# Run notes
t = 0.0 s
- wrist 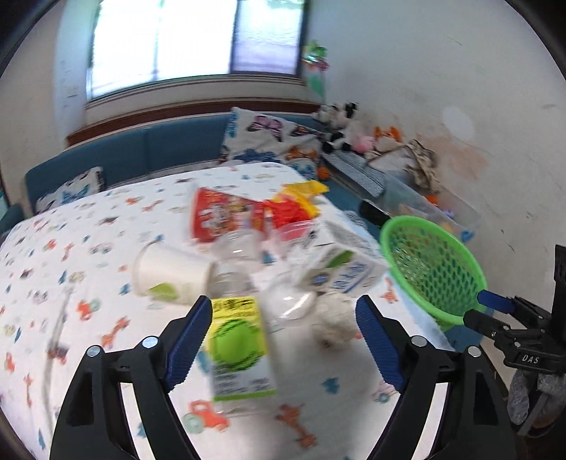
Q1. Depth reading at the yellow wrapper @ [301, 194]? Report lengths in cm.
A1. roughly 41.4 centimeters

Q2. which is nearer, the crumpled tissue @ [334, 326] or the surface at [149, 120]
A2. the crumpled tissue @ [334, 326]

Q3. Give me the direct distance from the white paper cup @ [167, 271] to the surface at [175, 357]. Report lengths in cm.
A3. roughly 15.9 centimeters

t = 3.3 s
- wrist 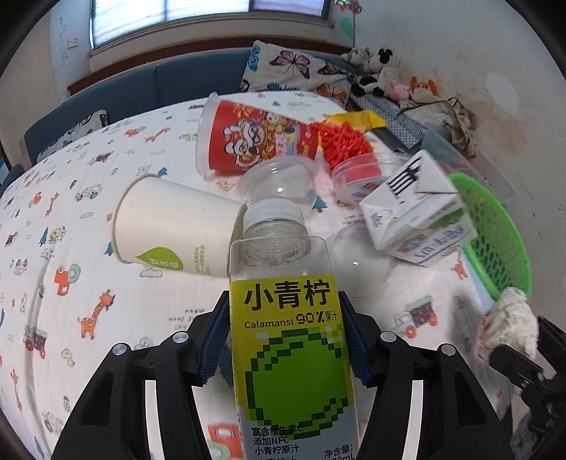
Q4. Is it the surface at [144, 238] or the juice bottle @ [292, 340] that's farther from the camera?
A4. the surface at [144, 238]

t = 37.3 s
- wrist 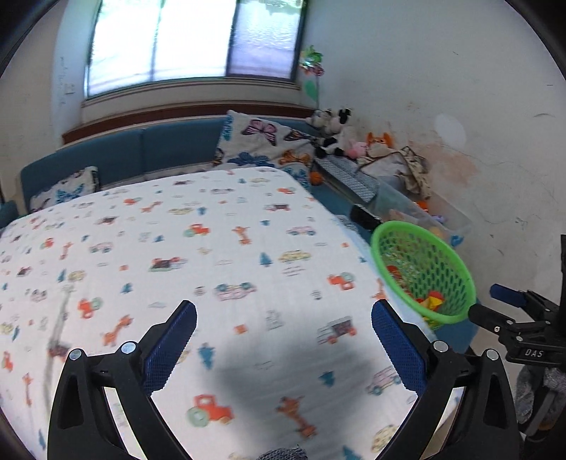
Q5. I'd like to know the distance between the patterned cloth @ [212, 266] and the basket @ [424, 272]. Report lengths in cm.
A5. roughly 50.3 centimeters

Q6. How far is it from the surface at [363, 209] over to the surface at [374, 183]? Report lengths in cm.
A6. roughly 17.3 centimeters

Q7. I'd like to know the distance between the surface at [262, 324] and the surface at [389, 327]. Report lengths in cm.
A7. roughly 18.0 centimeters

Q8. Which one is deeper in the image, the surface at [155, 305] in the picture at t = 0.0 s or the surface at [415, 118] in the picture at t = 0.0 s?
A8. the surface at [415, 118] in the picture at t = 0.0 s

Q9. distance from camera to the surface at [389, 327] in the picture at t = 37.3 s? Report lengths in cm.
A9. roughly 8.7 centimeters

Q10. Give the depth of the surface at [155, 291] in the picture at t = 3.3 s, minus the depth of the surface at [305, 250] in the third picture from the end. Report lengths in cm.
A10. -7.2 centimeters

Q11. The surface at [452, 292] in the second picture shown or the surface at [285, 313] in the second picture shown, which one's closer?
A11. the surface at [285, 313] in the second picture shown

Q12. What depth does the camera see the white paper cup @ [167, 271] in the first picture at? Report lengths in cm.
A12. roughly 20.3 centimeters

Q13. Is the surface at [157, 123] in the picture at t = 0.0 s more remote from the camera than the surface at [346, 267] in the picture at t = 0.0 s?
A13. yes

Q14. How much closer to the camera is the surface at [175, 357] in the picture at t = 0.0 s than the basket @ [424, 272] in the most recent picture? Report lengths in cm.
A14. 40.9 centimeters

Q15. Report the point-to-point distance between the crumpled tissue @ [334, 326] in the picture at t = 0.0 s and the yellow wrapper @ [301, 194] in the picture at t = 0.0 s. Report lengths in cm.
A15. roughly 27.9 centimeters

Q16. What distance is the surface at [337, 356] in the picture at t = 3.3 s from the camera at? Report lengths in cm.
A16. roughly 8.1 centimeters

